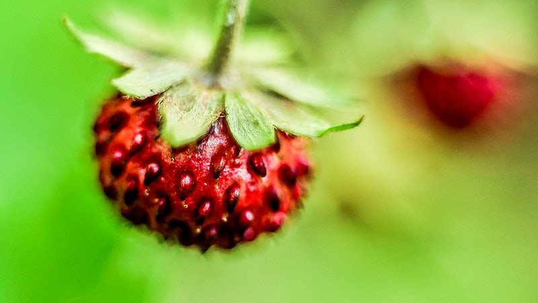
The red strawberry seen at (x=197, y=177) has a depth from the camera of 52 mm.
